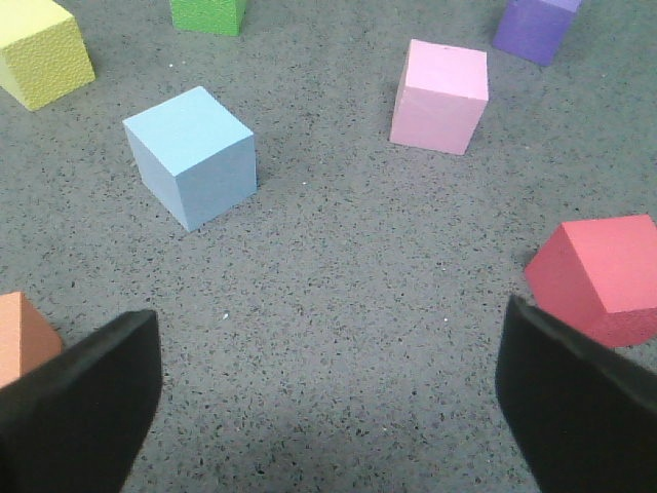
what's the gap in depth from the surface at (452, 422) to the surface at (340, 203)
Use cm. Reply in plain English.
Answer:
Depth-wise, the surface at (340, 203) exceeds the surface at (452, 422) by 8.7 cm.
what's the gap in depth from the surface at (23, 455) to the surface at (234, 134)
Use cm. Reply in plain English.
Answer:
Depth-wise, the surface at (234, 134) exceeds the surface at (23, 455) by 26.5 cm.
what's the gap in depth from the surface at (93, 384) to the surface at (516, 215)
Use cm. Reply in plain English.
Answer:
Depth-wise, the surface at (516, 215) exceeds the surface at (93, 384) by 31.0 cm.
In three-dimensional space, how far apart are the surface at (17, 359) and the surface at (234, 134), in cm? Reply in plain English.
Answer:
A straight line from the surface at (17, 359) to the surface at (234, 134) would be 17.3 cm long.
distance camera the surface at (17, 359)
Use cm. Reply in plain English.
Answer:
By my estimate, the surface at (17, 359) is 23.1 cm from the camera.
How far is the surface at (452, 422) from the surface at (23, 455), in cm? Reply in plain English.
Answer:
The distance from the surface at (452, 422) to the surface at (23, 455) is 26.8 cm.
